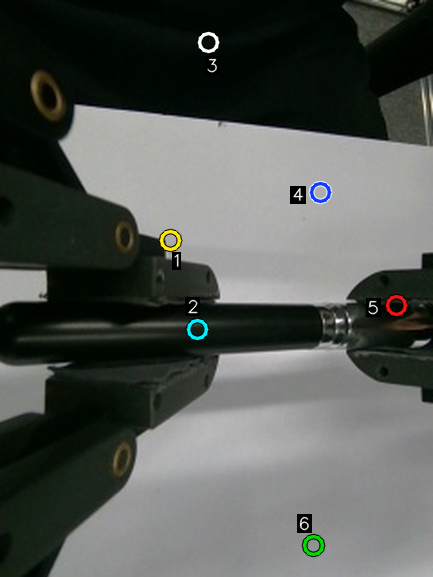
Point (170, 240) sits 163 mm from the camera.
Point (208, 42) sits 245 mm from the camera.
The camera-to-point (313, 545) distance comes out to 169 mm.
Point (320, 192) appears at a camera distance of 191 mm.
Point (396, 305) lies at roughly 105 mm from the camera.
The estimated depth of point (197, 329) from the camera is 87 mm.
